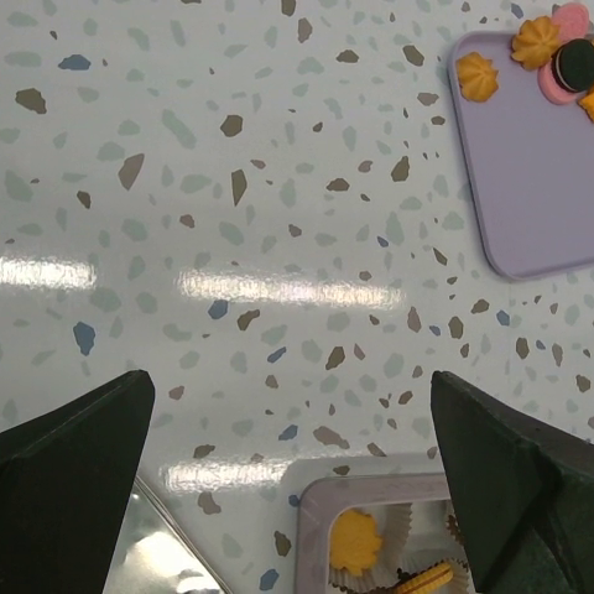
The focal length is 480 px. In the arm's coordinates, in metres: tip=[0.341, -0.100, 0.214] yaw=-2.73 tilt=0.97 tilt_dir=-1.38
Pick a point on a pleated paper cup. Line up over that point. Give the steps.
Pleated paper cup: pixel (395, 516)
Where the gripper would land: (213, 361)
Offset right in the picture ~ 0.130 m
Offset up in the picture ~ -0.114 m
Picture right, in the arm's axes = (cos(yaw), sin(yaw)) = (cos(-2.73), sin(-2.73)) = (-0.916, -0.400)
Picture up, in the arm's axes = (-sin(yaw), cos(yaw)) = (0.400, -0.916)
Move = offset right * picture right + offset up * picture up = 0.130 * (-0.916, -0.400) + (-0.114) * (0.400, -0.916) = (-0.165, 0.052) m
New position = tip + move = (0.341, -0.100) + (-0.165, 0.052) = (0.176, -0.048) m
Length of the move = sqrt((-0.165)**2 + 0.052**2) = 0.173 m
Already lined up (within 0.02 m)? 0.173 >= 0.02, so no
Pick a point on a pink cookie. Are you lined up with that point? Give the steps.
Pink cookie: pixel (553, 93)
Where the gripper would land: (213, 361)
Offset right in the picture ~ 0.303 m
Offset up in the picture ~ 0.242 m
Picture right, in the arm's axes = (cos(yaw), sin(yaw)) = (cos(-2.73), sin(-2.73)) = (-0.916, -0.400)
Picture up, in the arm's axes = (-sin(yaw), cos(yaw)) = (0.400, -0.916)
Move = offset right * picture right + offset up * picture up = 0.303 * (-0.916, -0.400) + 0.242 * (0.400, -0.916) = (-0.181, -0.343) m
New position = tip + move = (0.341, -0.100) + (-0.181, -0.343) = (0.160, -0.443) m
Length of the move = sqrt((-0.181)**2 + (-0.343)**2) = 0.388 m
Lined up (within 0.02 m)? 0.388 >= 0.02, so no
